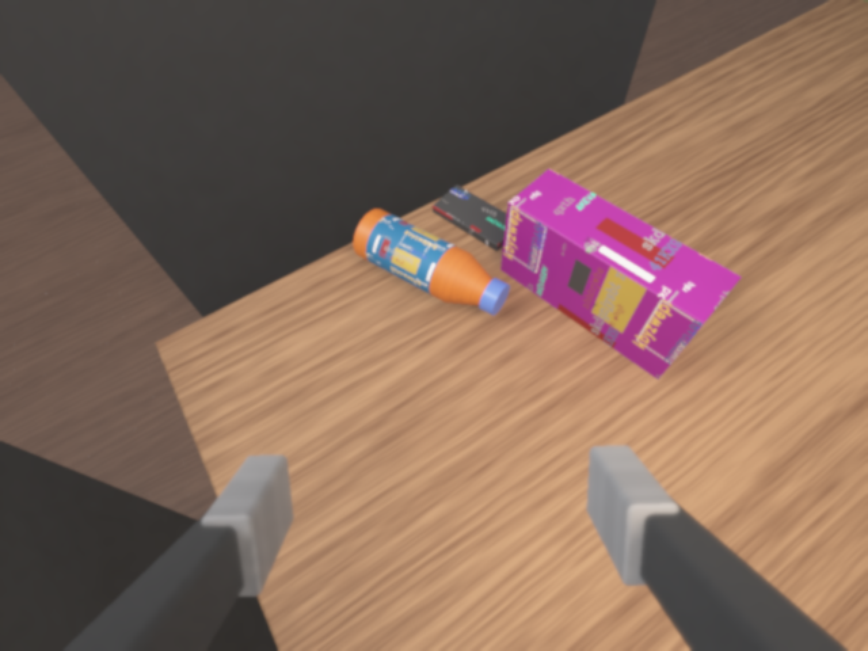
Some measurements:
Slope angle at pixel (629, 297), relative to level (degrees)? 90
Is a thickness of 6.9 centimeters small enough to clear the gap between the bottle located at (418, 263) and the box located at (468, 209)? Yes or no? no
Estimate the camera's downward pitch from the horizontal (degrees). 58
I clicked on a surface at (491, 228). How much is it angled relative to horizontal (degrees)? 0
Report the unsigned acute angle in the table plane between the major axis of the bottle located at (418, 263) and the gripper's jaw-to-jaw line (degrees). 36
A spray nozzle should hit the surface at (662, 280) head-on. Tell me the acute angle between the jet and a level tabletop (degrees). 90
